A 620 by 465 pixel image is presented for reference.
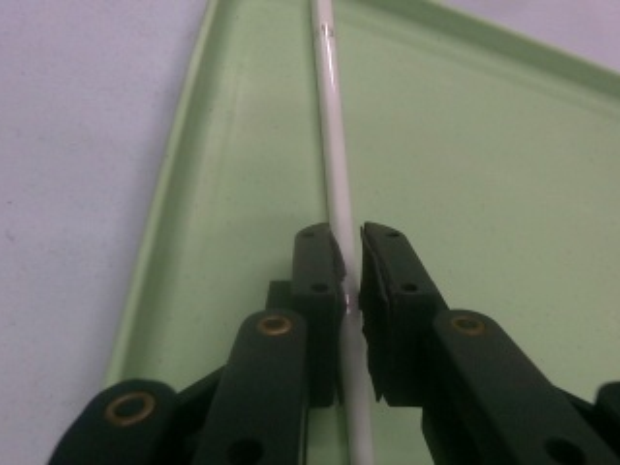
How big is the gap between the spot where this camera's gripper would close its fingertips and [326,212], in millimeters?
20

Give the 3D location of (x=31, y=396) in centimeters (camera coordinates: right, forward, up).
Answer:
(-5.8, 8.6, -3.4)

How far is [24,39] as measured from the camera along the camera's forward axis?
0.124 metres

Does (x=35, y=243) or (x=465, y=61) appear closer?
(x=35, y=243)

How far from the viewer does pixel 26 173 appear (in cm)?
10.6

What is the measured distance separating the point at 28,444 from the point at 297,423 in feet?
0.220

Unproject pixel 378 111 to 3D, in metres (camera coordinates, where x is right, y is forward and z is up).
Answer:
(0.026, 0.157, 0.045)

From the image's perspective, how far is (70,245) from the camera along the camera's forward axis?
3.99 inches

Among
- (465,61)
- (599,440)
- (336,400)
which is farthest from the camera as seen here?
(465,61)

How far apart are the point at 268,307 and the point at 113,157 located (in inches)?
2.60

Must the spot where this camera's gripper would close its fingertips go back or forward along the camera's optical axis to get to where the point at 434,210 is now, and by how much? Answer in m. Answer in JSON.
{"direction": "forward", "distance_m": 0.033}

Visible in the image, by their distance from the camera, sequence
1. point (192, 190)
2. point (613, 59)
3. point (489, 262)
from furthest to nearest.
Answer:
point (613, 59) > point (489, 262) > point (192, 190)

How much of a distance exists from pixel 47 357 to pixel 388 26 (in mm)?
172

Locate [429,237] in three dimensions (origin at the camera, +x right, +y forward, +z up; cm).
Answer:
(4.0, 14.1, -0.2)

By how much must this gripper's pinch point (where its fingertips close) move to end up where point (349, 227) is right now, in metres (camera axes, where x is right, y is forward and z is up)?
(0.002, 0.004, 0.009)

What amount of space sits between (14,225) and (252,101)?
0.077m

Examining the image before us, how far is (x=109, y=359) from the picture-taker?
3.69 inches

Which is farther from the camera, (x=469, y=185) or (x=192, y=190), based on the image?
(x=469, y=185)

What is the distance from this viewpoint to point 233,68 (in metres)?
0.141

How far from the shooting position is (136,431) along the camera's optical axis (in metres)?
0.049

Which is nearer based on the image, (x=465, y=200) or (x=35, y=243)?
(x=35, y=243)

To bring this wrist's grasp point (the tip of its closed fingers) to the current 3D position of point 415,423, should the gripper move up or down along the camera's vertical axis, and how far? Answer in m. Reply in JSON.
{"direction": "down", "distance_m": 0.044}

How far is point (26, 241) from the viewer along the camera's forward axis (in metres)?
0.099

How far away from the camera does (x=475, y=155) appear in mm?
165

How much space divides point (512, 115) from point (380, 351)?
0.150 metres

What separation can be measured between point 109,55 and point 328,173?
0.077 meters

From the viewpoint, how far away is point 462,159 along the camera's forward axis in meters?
0.162
